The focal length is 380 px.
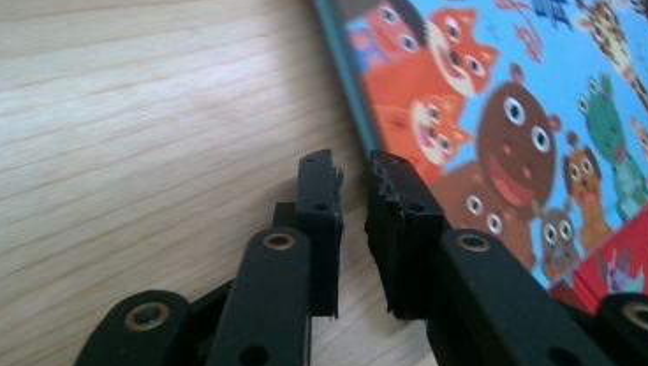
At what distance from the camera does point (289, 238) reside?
71 mm

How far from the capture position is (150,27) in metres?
0.10

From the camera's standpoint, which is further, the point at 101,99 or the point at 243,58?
the point at 243,58

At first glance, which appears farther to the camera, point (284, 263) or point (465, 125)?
point (465, 125)

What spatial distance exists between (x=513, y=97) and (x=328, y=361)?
11.0 cm

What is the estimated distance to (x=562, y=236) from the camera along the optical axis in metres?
0.15

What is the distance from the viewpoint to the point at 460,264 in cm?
6.6

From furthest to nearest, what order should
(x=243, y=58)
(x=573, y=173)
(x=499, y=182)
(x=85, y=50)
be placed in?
(x=573, y=173) → (x=499, y=182) → (x=243, y=58) → (x=85, y=50)

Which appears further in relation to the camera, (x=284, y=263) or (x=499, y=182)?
(x=499, y=182)

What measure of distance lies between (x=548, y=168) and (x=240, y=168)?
11.6 centimetres

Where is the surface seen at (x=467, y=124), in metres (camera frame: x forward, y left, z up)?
(0.122, -0.046, 0.019)

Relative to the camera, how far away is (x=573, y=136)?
162 millimetres

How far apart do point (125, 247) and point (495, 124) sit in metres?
0.12

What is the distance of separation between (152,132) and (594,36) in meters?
0.20

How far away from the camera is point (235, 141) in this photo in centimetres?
10.2

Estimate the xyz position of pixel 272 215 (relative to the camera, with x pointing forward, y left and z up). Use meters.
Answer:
(0.104, 0.014, -0.009)

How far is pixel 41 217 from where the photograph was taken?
78 mm

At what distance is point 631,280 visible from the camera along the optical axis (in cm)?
18.7

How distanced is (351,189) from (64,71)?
3.16 inches

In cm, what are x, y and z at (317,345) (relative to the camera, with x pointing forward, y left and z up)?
(10.5, 0.2, -4.5)

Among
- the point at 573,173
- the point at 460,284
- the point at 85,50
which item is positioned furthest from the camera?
the point at 573,173

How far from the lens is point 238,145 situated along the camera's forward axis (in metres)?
0.10

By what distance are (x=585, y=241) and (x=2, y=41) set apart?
7.82 inches
